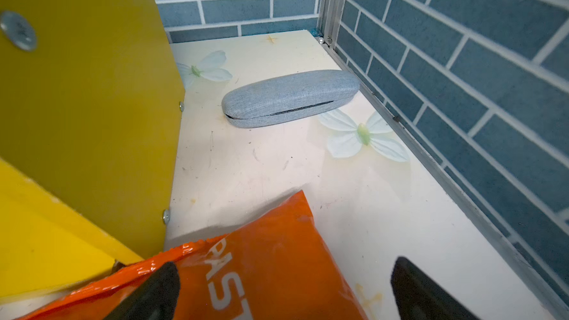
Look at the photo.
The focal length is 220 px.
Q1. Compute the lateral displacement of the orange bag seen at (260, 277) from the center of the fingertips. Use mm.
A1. Approximately 10 millimetres to the left.

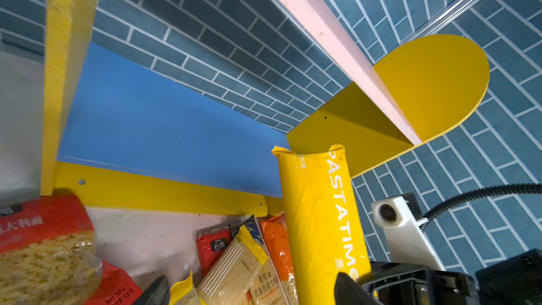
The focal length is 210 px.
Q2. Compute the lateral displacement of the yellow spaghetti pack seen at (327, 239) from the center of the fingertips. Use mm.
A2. Approximately 74 millimetres to the right.

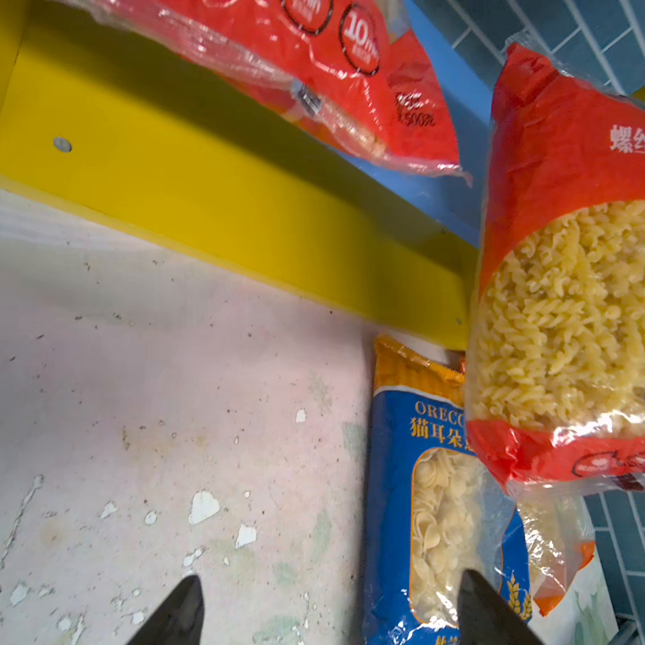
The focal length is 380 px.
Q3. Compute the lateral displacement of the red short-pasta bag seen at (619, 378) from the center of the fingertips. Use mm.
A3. Approximately 132 millimetres to the right.

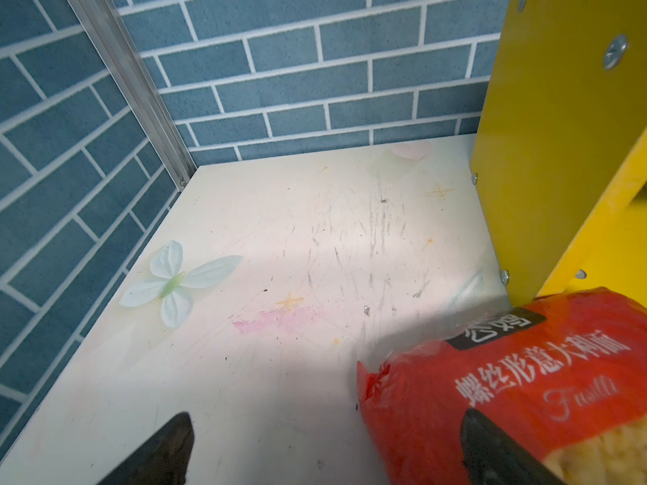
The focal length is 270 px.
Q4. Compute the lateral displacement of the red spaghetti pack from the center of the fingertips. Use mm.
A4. Approximately 108 millimetres to the right.

